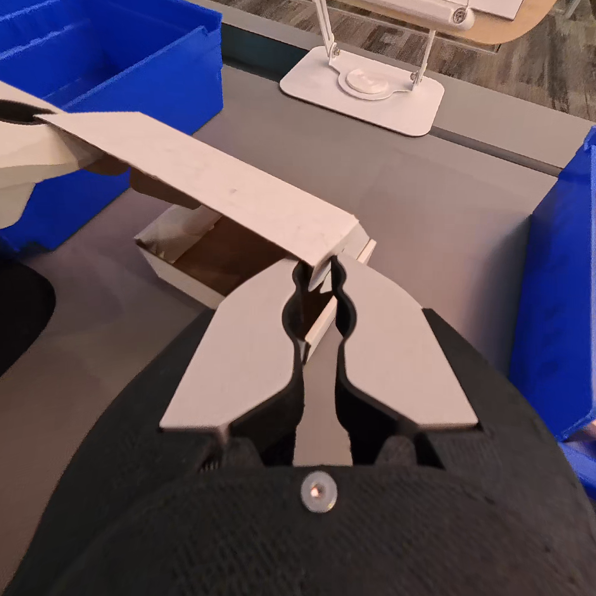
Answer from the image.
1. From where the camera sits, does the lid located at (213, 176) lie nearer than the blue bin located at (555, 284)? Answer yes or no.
yes
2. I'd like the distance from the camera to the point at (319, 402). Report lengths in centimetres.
About 24.3 centimetres.
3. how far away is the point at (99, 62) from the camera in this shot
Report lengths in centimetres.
I'd estimate 42.4 centimetres.
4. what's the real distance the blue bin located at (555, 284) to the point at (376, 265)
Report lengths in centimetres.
Best guess: 14.4 centimetres.
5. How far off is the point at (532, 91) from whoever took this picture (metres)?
The point at (532, 91) sits about 1.780 metres away.
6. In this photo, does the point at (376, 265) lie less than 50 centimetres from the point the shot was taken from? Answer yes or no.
yes
